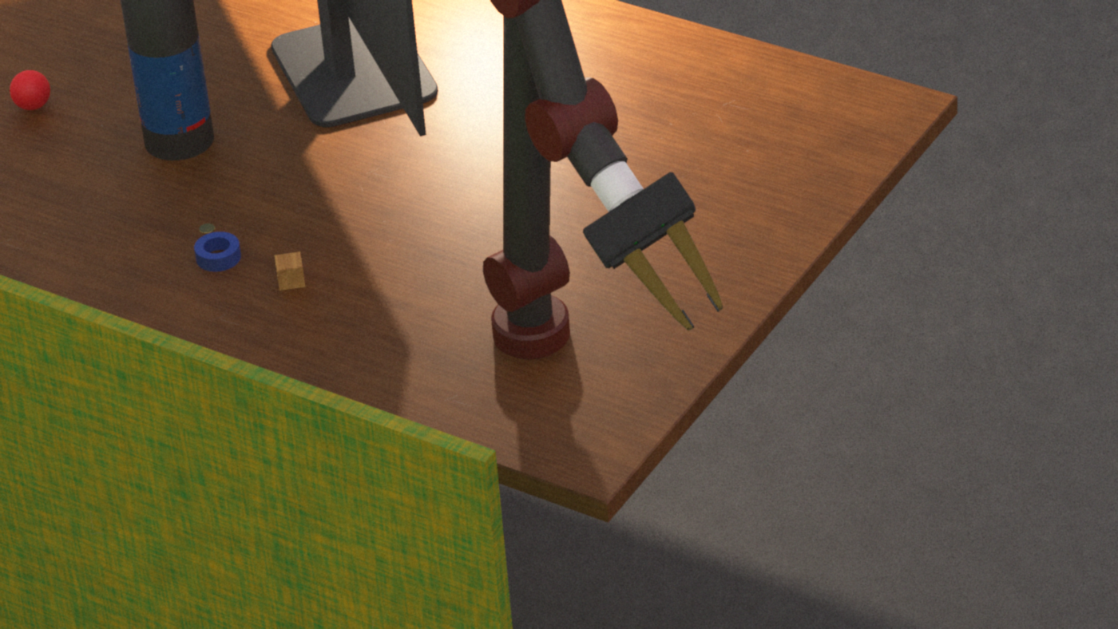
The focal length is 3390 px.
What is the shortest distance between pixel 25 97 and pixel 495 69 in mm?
598

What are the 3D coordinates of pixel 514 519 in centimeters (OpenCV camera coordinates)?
(-6.3, 29.1, 480.9)

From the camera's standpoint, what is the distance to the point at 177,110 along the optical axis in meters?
4.183

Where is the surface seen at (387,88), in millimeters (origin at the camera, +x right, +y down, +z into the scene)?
(-218, -288, 4308)

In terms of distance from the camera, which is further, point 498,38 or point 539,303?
point 498,38

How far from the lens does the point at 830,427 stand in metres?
4.923

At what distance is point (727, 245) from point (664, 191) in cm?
47.7

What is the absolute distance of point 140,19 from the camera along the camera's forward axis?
4102 millimetres

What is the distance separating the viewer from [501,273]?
3819 millimetres

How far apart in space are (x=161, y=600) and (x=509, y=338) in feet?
1.617

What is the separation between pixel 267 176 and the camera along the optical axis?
4190 mm

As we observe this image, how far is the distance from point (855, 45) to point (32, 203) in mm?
1922

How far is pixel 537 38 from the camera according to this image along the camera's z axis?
355.1cm

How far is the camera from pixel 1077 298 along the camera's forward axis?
5.121 meters

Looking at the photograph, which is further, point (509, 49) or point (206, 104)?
point (206, 104)

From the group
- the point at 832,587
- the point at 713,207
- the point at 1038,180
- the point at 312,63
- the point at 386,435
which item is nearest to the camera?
the point at 386,435

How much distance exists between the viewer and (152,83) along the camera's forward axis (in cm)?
415.9
